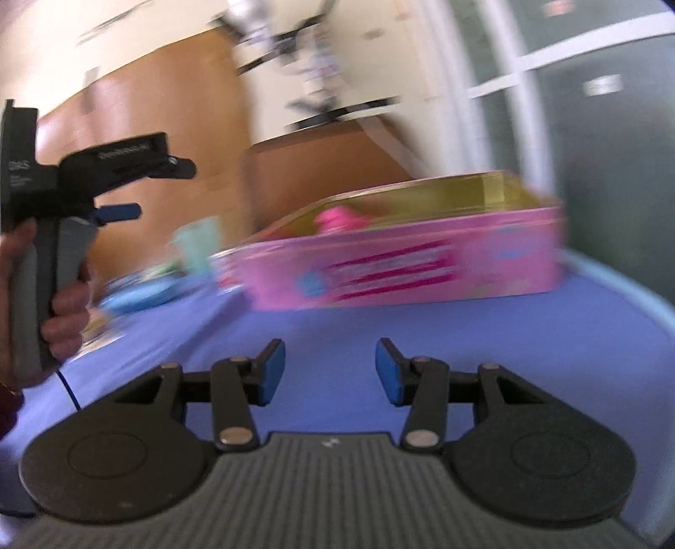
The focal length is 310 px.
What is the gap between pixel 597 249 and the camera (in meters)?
0.29

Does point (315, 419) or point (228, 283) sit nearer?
point (315, 419)

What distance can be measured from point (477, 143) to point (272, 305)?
538 mm

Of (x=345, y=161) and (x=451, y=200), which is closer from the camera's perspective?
(x=451, y=200)

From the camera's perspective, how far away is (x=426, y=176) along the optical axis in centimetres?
63.4

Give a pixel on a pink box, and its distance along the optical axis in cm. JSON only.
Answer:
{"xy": [404, 265], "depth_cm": 23.1}

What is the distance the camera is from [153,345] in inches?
10.82

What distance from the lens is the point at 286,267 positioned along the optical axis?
26.7cm

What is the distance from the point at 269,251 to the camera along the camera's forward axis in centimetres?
26.7

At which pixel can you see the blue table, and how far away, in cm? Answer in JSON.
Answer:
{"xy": [320, 320], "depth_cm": 25.5}

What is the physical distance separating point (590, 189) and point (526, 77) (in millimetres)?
178

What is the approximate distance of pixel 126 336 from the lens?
31.9cm

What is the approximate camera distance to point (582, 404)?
0.10 meters

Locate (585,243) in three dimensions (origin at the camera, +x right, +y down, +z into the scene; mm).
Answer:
(346, -36, 316)

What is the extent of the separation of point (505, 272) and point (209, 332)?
0.837 feet

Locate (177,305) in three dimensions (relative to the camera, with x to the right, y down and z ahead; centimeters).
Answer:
(-20.2, 4.7, 38.8)

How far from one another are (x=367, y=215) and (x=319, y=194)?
0.12 metres

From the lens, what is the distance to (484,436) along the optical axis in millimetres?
52
